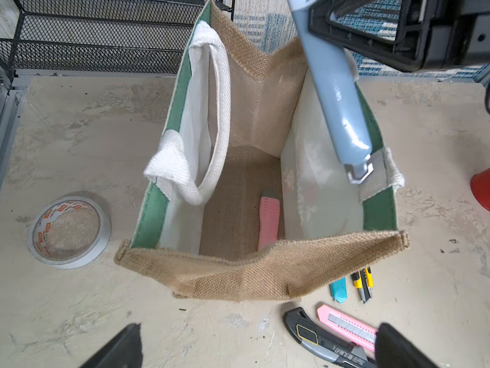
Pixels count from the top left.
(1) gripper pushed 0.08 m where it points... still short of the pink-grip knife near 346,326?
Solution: Yep
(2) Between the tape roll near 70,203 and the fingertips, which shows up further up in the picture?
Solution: The tape roll near 70,203
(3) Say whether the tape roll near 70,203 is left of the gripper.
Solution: Yep
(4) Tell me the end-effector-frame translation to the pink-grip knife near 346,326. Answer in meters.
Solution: Right: 0.128 m, then down: 0.231 m, then forward: 0.173 m
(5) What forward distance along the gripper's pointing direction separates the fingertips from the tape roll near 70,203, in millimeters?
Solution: 241 mm
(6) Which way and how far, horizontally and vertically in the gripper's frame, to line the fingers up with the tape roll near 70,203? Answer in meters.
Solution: Left: 0.271 m, then down: 0.073 m
